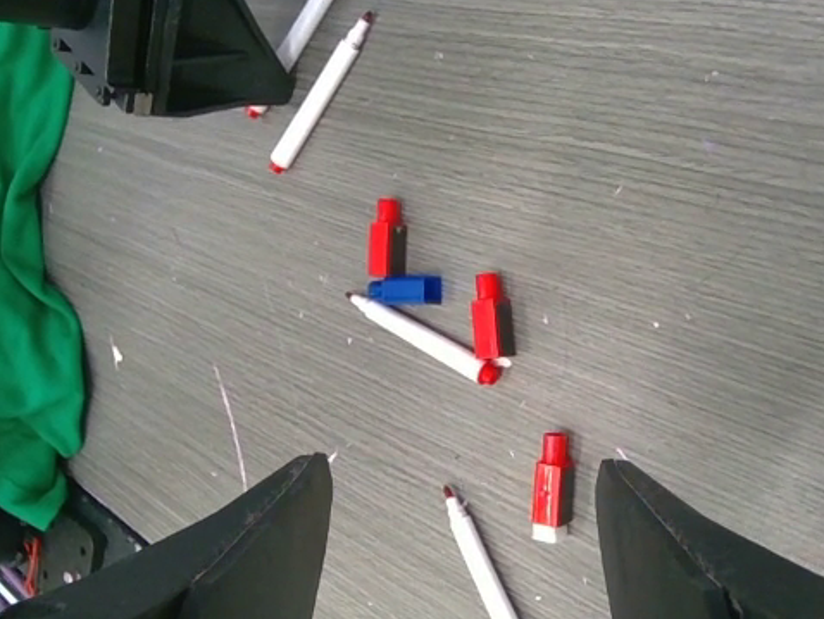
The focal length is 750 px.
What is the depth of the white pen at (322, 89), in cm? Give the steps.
Real size ~ 8.5 cm
Endpoints: (273, 171), (370, 12)
Size in the image = sqrt((370 - 273)**2 + (171 - 12)**2) = 186 px
Depth = focal length * real size / size in the image = 750 * 8.5 / 186 = 34.3 cm
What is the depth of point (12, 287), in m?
0.48
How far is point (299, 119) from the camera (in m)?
0.35
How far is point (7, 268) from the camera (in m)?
0.48
